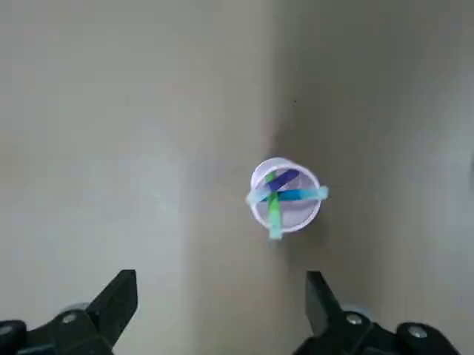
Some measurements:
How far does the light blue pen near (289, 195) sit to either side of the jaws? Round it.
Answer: Right: 7 cm
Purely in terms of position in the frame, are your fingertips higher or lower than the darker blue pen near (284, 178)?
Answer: Lower
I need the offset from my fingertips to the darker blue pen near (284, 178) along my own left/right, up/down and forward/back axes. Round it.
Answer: Right: 7 cm / up: 2 cm / forward: 26 cm
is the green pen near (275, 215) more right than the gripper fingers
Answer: Yep
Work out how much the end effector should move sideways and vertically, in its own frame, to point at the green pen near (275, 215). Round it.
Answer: Right: 5 cm / down: 2 cm
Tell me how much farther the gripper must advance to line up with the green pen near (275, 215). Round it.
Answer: 22 cm
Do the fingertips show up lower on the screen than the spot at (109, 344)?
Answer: Nope
